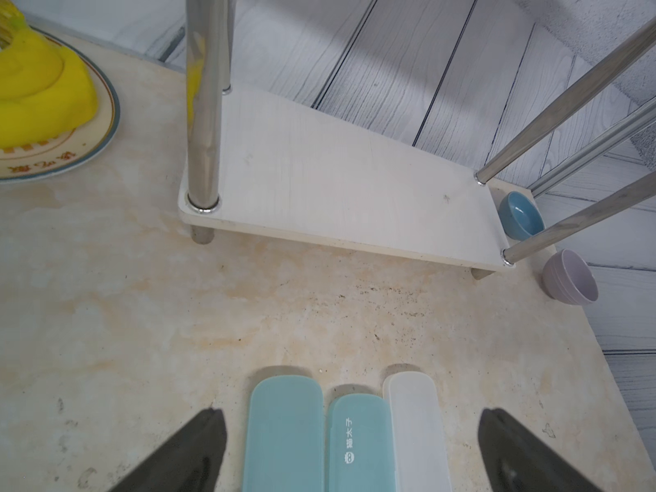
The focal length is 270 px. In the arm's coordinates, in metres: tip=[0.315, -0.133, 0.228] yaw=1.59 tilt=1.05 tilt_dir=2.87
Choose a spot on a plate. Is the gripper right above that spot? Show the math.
Plate: pixel (46, 158)
Going straight down, the gripper lands at: (241, 424)
Error right in the image ≈ -0.222 m
Error up in the image ≈ 0.211 m
Image right, in the arm's axes = (cos(yaw), sin(yaw)) = (cos(1.59), sin(1.59)) = (-0.019, 1.000)
Image up, in the arm's axes = (-sin(yaw), cos(yaw)) = (-1.000, -0.019)
Move = error right × image right + error up × image up = -0.222 × (-0.019, 1.000) + 0.211 × (-1.000, -0.019) = (-0.207, -0.226) m
Target = tip + move = (0.315, -0.133) + (-0.207, -0.226) = (0.108, -0.359) m
Distance to move = √((-0.207)² + (-0.226)²) = 0.306 m
Lined up (within 0.02 m)? 0.306 ≥ 0.02, so no
